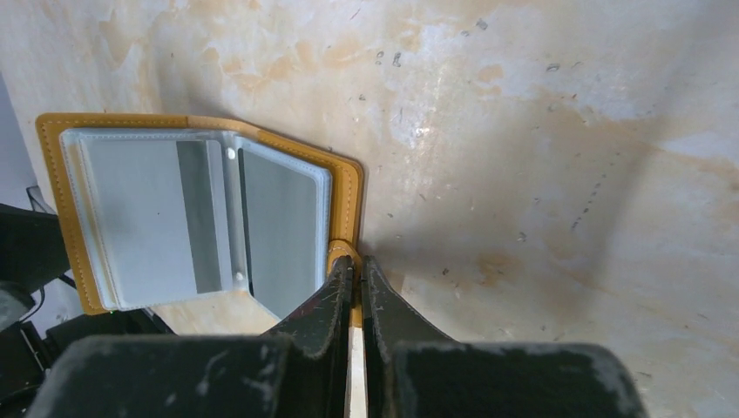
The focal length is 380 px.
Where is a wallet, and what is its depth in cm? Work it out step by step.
Position in the image: (208, 208)
Endpoints: (196, 297), (200, 117)
Size in the image = √((200 - 196)² + (297 - 117)²) = 180 px
Real size ≈ 9.4 cm
Depth = focal length × real size / size in the image = 380 × 9.4 / 180 = 19.8 cm
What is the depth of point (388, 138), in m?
0.131
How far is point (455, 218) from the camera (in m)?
0.124
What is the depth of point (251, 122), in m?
0.175
